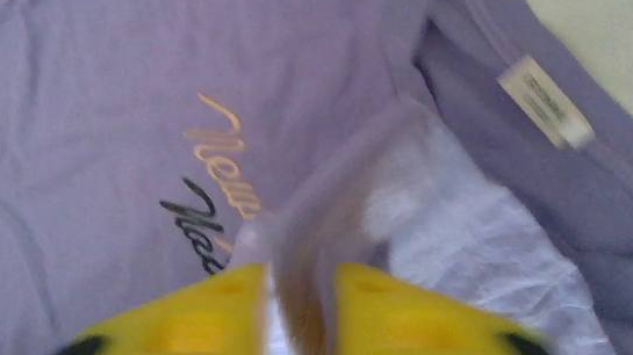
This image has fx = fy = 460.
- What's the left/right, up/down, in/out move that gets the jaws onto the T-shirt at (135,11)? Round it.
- 10 cm to the left, 1 cm up and 21 cm forward, relative to the hand.
